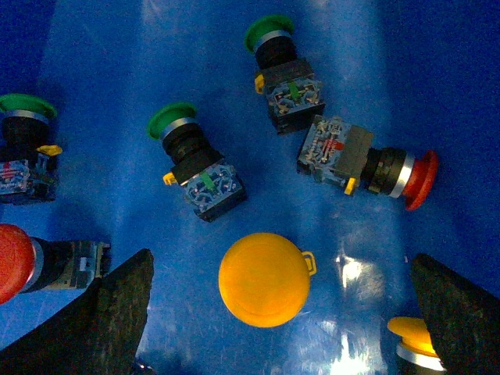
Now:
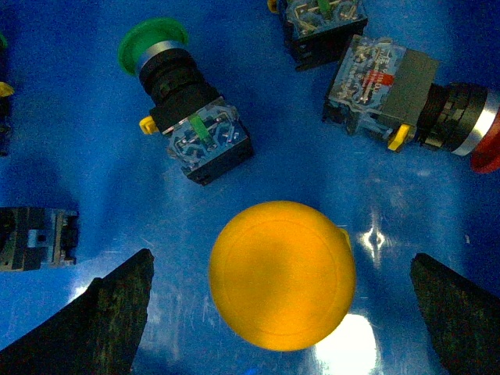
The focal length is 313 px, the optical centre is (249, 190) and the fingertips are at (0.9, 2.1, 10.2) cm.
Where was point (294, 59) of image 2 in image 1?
[276, 128]
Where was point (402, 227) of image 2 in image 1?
[358, 251]
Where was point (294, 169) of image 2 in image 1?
[278, 209]
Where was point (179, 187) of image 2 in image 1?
[191, 224]
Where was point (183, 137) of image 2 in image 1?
[195, 188]
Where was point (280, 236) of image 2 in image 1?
[263, 254]
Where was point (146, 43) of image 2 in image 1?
[169, 119]
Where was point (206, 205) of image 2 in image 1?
[212, 237]
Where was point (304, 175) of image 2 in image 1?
[285, 213]
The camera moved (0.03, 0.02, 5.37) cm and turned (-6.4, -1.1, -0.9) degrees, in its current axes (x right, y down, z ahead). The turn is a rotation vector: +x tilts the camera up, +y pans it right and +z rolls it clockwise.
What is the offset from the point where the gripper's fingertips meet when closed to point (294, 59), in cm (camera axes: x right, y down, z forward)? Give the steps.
Match in image 1: (276, 128)
Lens distortion: small
Without the rotation = (276, 128) rotated by (6.4, 1.1, 0.9) degrees = (284, 91)
Shift in y = 91 - 59 = 32 px
Pixels from centre = 91 - 190 = -99 px
Depth = (focal length * move down - pixels from centre * move ahead) / shift = (313 * 0.02 - (-99) * 5.37) / 32 = (6.26 - (-531.63)) / 32 = 537.89 / 32 = 16.8 cm
Right of the camera = (x - centre x) * depth / focal length = (294 - 249) * 16.8 / 313 = 2.4 cm
Down from the camera = (y - centre y) * depth / focal length = (59 - 190) * 16.8 / 313 = -7.0 cm
Offset = (right, down, depth) - fingertips = (2.4, -7.0, 16.8) - (0.9, 2.1, 10.2) = (1.5, -9.1, 6.6) cm
If I closed now, would that point be between the fingertips? no
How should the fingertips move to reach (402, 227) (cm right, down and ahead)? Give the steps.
Match in image 1: (358, 251)
Lens distortion: small
Without the rotation = (358, 251) rotated by (6.4, 1.1, 0.9) degrees = (362, 217)
Shift in x = 362 - 402 = -40 px
Pixels from centre = 362 - 249 = 113 px
Depth = (focal length * move right - pixels from centre * move ahead) / shift = (313 * 0.03 - 113 * 5.37) / (-40) = (9.39 - 606.81) / (-40) = -597.42 / (-40) = 14.9 cm
Right of the camera = (x - centre x) * depth / focal length = (402 - 249) * 14.9 / 313 = 7.3 cm
Down from the camera = (y - centre y) * depth / focal length = (227 - 190) * 14.9 / 313 = 1.8 cm
Offset = (right, down, depth) - fingertips = (7.3, 1.8, 14.9) - (0.9, 2.1, 10.2) = (6.4, -0.3, 4.7) cm
If I closed now, would that point be between the fingertips? no
